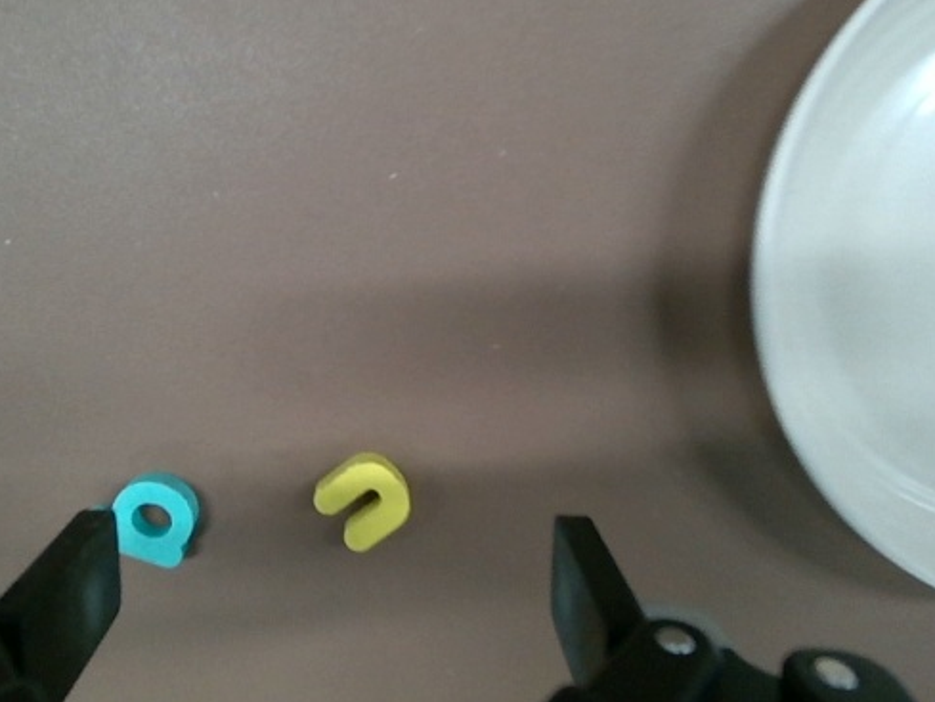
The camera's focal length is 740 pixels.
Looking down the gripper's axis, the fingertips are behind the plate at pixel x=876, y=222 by 4.9 cm.
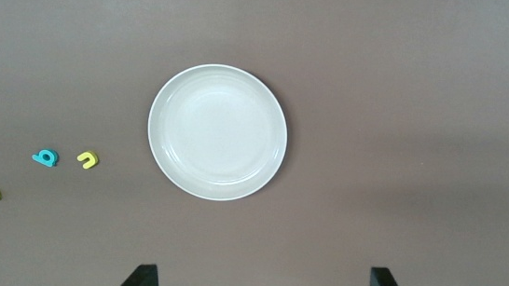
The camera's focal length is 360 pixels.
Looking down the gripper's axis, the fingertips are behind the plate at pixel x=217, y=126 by 37.6 cm.
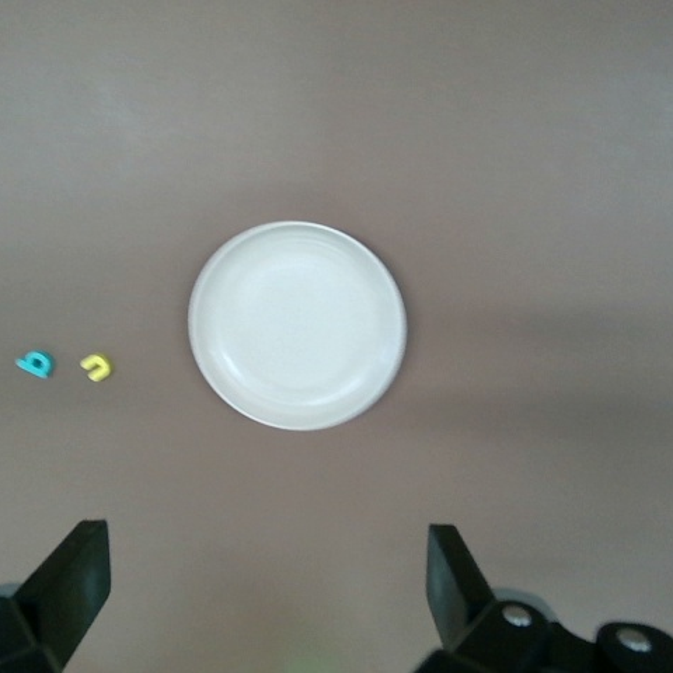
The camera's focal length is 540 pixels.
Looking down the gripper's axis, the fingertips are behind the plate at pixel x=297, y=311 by 36.4 cm.
